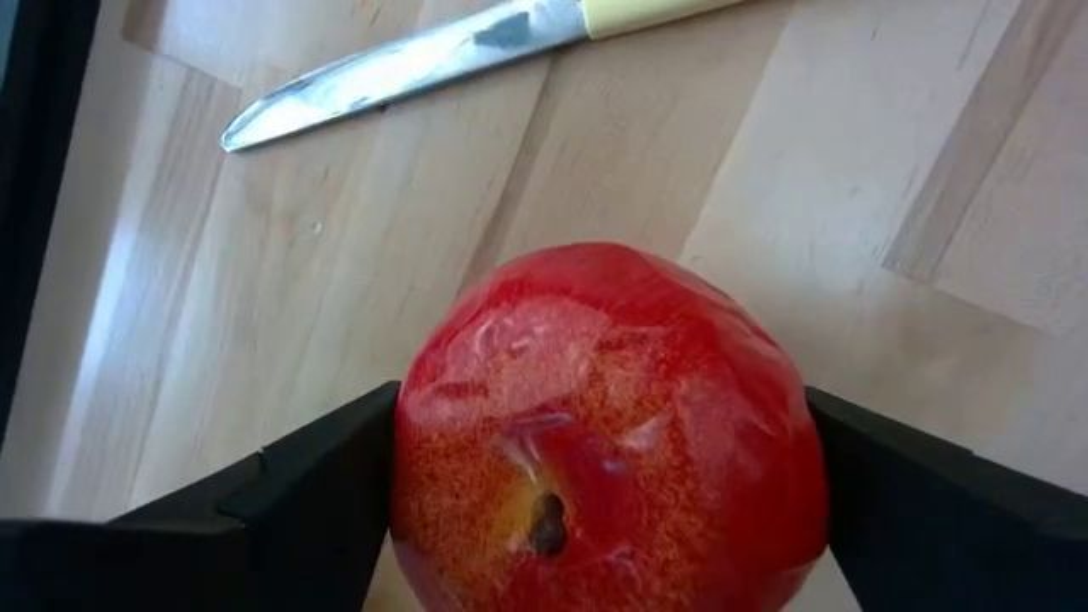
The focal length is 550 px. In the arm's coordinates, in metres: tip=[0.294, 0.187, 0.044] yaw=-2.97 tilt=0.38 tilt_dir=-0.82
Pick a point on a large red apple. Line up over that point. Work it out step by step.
Large red apple: at (609, 487)
Spot straight below the gripper: (599, 406)
Error right in the image ≈ 0.005 m
Error up in the image ≈ -0.004 m
Image right, in the arm's axes = (cos(yaw), sin(yaw)) = (cos(-2.97), sin(-2.97)) = (-0.985, -0.171)
Image up, in the arm's axes = (-sin(yaw), cos(yaw)) = (0.171, -0.985)
Move = error right * image right + error up * image up = 0.005 * (-0.985, -0.171) + (-0.004) * (0.171, -0.985) = (-0.006, 0.003) m
Target = tip + move = (0.294, 0.187) + (-0.006, 0.003) = (0.288, 0.190) m
Length of the move = sqrt((-0.006)^2 + 0.003^2) = 0.007 m
Lined up before moving (within 0.02 m)? 0.007 < 0.02, so yes
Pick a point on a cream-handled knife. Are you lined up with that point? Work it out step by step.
Cream-handled knife: at (527, 26)
Spot straight below the gripper: (599, 406)
Error right in the image ≈ -0.021 m
Error up in the image ≈ 0.088 m
Image right, in the arm's axes = (cos(yaw), sin(yaw)) = (cos(-2.97), sin(-2.97)) = (-0.985, -0.171)
Image up, in the arm's axes = (-sin(yaw), cos(yaw)) = (0.171, -0.985)
Move = error right * image right + error up * image up = -0.021 * (-0.985, -0.171) + 0.088 * (0.171, -0.985) = (0.036, -0.083) m
Target = tip + move = (0.294, 0.187) + (0.036, -0.083) = (0.330, 0.104) m
Length of the move = sqrt(0.036^2 + (-0.083)^2) = 0.090 m
Lined up (within 0.02 m)? 0.090 >= 0.02, so no
